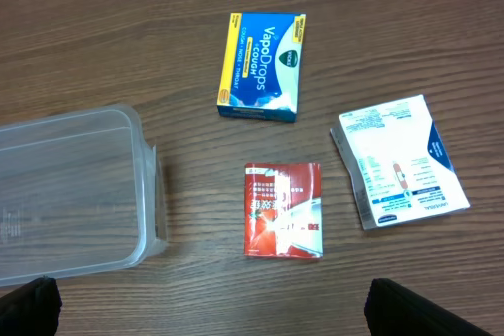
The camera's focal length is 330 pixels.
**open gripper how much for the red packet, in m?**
0.067 metres

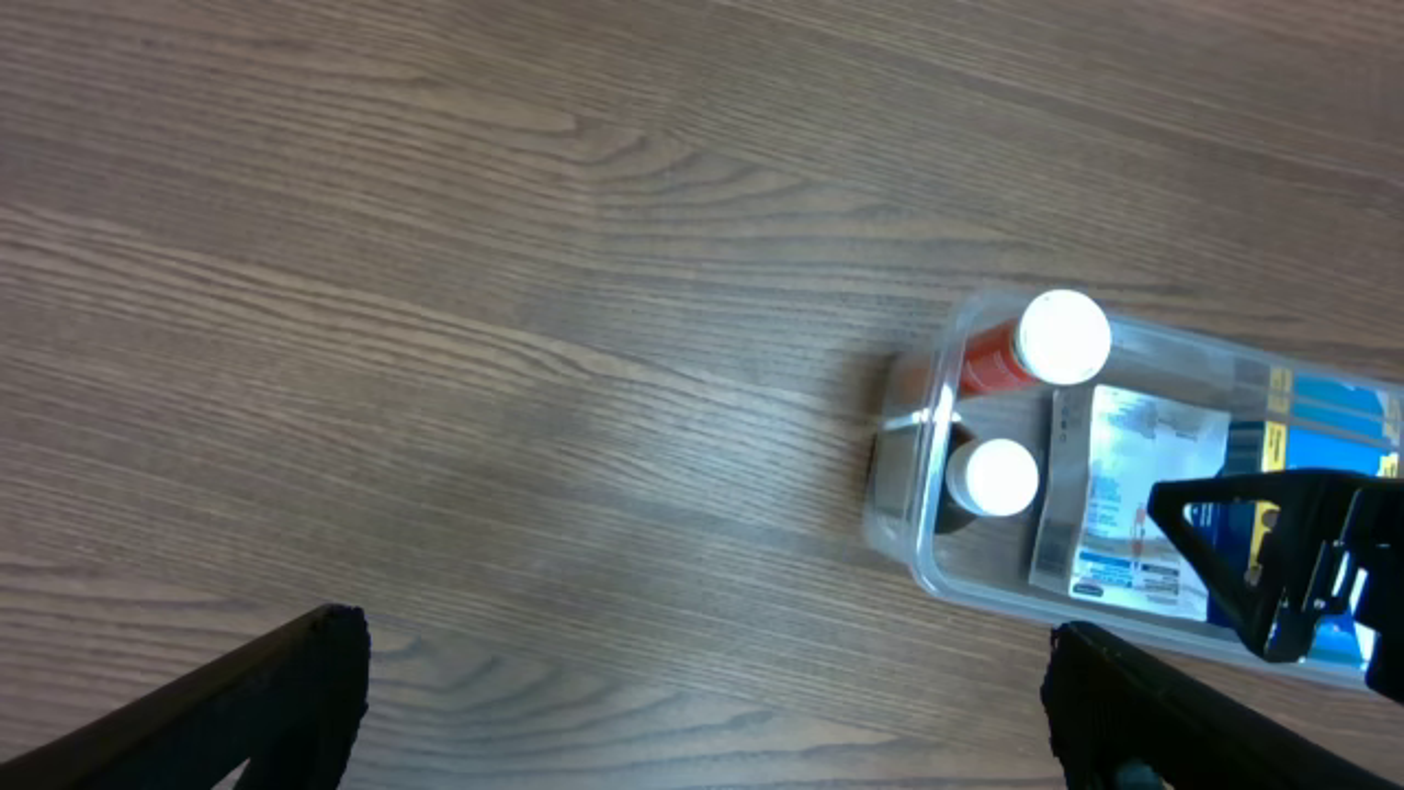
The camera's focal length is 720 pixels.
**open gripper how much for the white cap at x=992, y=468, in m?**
0.034 metres

